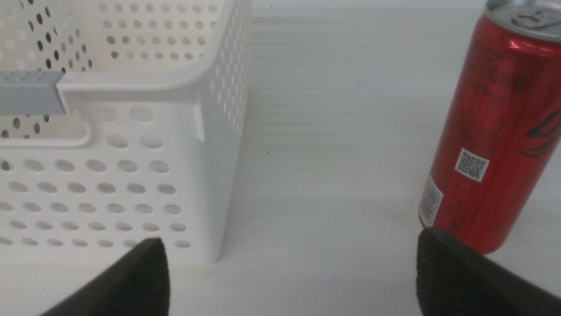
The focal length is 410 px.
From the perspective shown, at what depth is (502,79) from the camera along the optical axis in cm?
19.0

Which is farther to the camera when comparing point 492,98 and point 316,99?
point 316,99

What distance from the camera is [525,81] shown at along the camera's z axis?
18.4 centimetres

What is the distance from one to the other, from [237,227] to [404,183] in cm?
13.7

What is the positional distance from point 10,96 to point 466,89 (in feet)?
0.69

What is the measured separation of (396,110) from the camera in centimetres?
41.2

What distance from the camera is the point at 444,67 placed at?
48.6 cm

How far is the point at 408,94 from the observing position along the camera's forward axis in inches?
17.25

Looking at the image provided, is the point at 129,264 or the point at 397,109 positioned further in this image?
the point at 397,109

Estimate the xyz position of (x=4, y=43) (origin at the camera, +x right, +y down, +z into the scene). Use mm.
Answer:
(-202, -84, 302)

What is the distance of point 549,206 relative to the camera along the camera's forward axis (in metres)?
0.30

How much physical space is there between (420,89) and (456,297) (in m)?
0.38

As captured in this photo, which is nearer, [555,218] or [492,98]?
[492,98]

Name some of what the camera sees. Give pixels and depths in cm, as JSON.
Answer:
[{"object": "can", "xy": [500, 129], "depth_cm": 20.5}]

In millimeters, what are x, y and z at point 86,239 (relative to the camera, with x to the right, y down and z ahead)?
(-116, 49, 246)

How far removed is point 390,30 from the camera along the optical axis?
1.885ft

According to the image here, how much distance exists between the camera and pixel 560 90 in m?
0.18

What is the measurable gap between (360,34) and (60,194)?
45.7 cm
